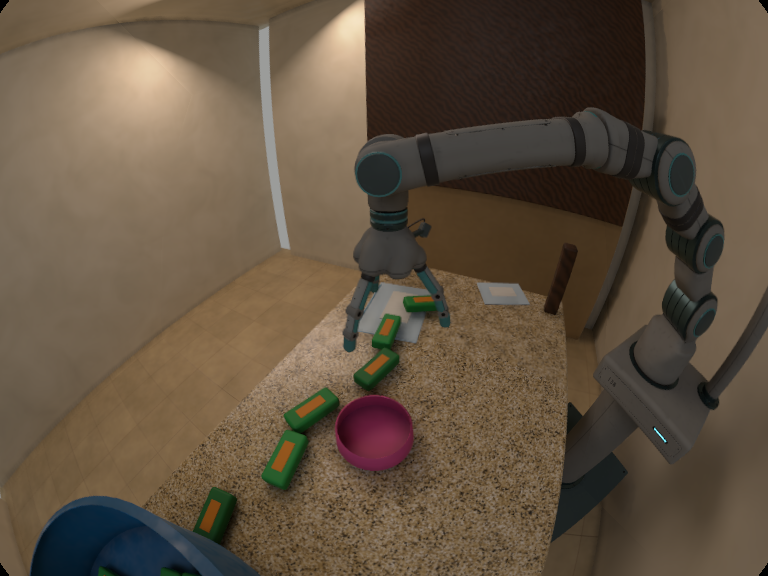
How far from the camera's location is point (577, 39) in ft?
2.74

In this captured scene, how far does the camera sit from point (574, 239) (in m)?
1.47

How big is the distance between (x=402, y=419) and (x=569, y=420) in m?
0.90

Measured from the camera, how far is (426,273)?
0.47 m

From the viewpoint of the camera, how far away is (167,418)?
48.95 inches

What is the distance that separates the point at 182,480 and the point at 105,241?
189.6 centimetres

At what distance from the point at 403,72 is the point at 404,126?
14.09 inches

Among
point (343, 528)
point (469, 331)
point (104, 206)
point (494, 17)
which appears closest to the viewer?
point (343, 528)

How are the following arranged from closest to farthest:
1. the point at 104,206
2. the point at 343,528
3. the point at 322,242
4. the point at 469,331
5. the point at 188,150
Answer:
the point at 343,528 < the point at 469,331 < the point at 104,206 < the point at 188,150 < the point at 322,242

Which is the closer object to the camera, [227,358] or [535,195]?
[535,195]

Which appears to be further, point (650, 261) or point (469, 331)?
point (650, 261)

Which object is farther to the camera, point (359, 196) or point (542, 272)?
point (359, 196)

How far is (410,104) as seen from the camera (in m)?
1.48

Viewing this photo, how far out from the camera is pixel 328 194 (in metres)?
2.37

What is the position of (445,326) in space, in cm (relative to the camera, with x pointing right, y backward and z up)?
(11.5, -52.1, -7.2)

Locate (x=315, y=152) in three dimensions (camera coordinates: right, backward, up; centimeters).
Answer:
(-58.5, -219.9, 115.8)

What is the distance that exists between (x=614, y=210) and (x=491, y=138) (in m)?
1.58

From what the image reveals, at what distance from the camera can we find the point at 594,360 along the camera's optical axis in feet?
5.22

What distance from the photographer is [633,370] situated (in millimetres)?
460

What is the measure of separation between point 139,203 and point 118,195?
7.62 inches

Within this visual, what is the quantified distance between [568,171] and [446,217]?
842 mm

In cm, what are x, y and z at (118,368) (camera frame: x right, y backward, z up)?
(-210.3, -149.2, -63.8)

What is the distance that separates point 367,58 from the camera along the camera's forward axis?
140.2cm
